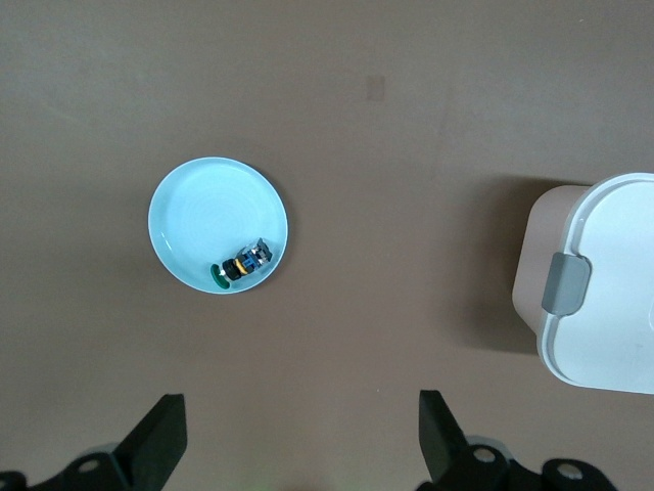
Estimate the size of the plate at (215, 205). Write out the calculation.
Physical size ≈ 18.6 cm
Edge pixels: (148, 225), (287, 225)
Apparent size = 287 - 148 = 139 px
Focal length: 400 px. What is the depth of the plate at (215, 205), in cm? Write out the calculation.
Distance from the camera = focal length * physical size / apparent size = 400 * 18.6 / 139 = 53.5 cm
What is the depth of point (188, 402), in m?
0.612
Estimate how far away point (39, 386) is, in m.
0.606
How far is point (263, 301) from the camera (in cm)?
57.3
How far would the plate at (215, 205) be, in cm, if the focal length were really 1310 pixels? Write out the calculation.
Distance from the camera = focal length * physical size / apparent size = 1310 * 18.6 / 139 = 175.3 cm
